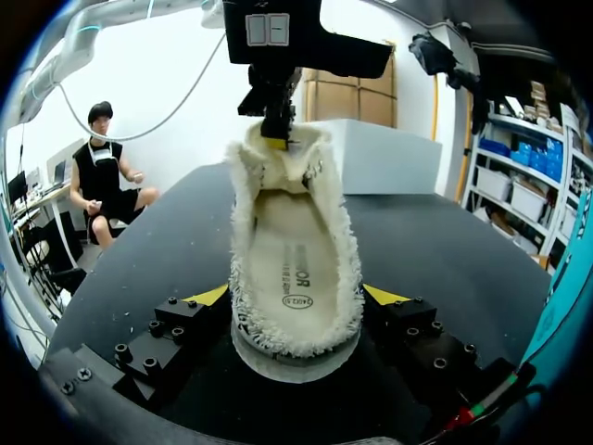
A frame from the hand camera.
Query: Camera-to-insole at (296, 277) range? Give it in metres. No need to be exact. Just the number.
Result: 0.12
Query: Camera-to-pixel (323, 110) range? Give it in metres. No need to be exact. Just the number.
Result: 1.26
Query: Camera-to-pixel (176, 273) range? Give it in metres. No need to be exact. Just the number.
Result: 0.15
Query: Camera-to-pixel (464, 184) range? Give it in metres. No need to be exact. Just the number.
Result: 1.55
Query: Camera-to-pixel (171, 135) range? Give it in metres. No need to be exact. Just the number.
Result: 1.24
